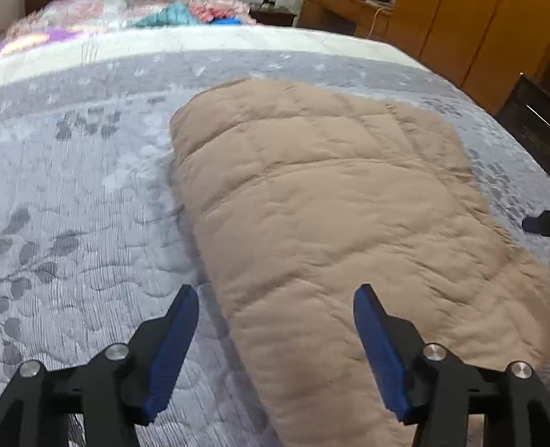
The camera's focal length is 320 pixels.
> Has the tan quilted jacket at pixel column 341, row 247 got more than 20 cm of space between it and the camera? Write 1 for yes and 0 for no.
0
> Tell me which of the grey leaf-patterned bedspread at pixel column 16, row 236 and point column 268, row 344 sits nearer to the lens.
point column 268, row 344
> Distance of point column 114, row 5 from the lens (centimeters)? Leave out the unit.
153.0
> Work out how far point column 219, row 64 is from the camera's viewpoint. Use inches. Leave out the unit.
16.1
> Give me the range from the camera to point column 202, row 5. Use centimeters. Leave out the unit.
131.7
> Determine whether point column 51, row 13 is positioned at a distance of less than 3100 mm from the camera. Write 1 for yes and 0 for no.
1
